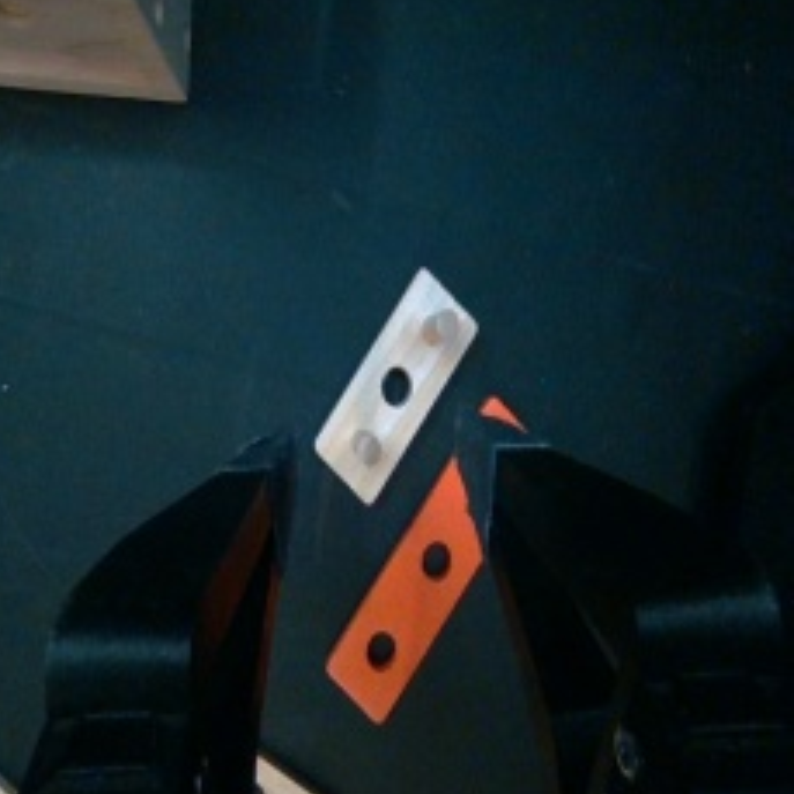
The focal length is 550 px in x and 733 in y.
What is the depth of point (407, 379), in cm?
23.6
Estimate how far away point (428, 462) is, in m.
0.237
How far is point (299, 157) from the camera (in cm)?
23.6
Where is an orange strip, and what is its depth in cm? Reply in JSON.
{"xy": [407, 605], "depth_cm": 23.4}
